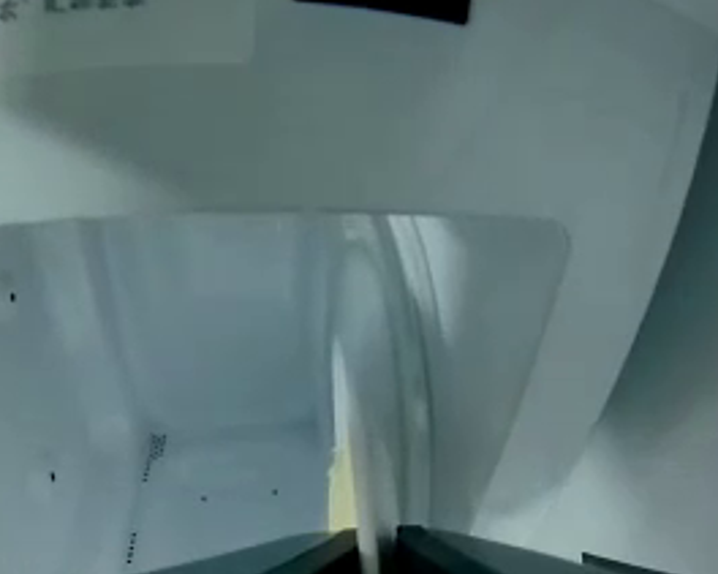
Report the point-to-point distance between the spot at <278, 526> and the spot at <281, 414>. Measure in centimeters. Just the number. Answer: 10.9
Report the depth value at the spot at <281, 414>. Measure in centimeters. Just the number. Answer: 38.6
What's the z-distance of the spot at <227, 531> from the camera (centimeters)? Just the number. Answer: 29.7
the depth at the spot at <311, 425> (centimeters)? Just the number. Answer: 39.0
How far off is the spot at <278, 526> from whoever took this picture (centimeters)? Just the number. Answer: 30.8
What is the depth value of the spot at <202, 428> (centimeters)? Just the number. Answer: 37.7
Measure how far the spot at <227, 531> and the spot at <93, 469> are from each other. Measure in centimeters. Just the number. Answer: 12.0
